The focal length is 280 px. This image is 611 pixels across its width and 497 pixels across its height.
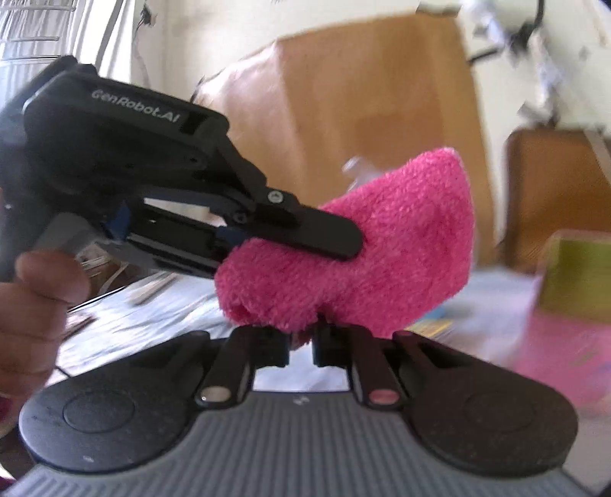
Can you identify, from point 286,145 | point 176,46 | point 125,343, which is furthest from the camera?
point 176,46

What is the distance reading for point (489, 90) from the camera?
0.402m

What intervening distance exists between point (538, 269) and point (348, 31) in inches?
23.30

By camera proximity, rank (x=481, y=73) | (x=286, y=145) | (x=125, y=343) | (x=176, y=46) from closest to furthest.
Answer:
(x=125, y=343), (x=481, y=73), (x=286, y=145), (x=176, y=46)

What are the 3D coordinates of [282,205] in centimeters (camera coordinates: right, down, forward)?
(-0.6, -1.4, 10.2)

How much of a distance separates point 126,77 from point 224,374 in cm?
108.2

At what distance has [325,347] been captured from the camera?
86 millimetres

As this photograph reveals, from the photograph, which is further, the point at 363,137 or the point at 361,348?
the point at 363,137

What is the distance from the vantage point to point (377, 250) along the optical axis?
0.404 ft

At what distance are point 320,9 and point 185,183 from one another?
68.3cm

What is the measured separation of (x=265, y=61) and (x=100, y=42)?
93.1cm

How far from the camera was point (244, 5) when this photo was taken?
59.6cm

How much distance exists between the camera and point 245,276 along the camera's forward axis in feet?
0.378

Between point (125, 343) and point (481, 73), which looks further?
point (481, 73)

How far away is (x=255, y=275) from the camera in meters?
0.115

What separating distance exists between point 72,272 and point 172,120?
0.074 meters

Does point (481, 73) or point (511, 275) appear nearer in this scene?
point (511, 275)

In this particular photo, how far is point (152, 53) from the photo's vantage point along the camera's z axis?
2.497ft

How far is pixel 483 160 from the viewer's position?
0.449 meters

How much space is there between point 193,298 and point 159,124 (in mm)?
451

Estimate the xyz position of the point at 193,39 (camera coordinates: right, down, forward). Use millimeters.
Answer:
(-350, -680, 714)

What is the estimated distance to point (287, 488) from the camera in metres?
0.034

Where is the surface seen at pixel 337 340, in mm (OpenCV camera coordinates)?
(13, 31, 89)
